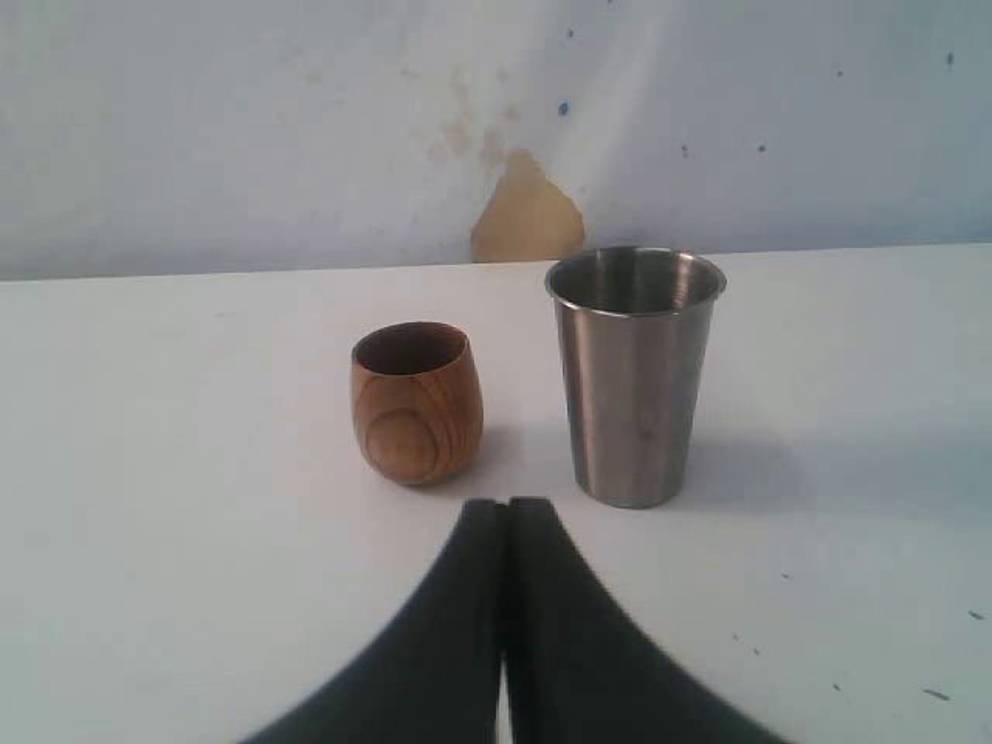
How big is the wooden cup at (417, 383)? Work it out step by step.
True size ≈ 9.2 cm
Opposite edges: (417, 323), (417, 484)
Apparent size = 484 - 323 = 161 px
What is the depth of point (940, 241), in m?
0.712
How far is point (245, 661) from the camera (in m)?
0.321
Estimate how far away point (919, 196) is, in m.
0.692
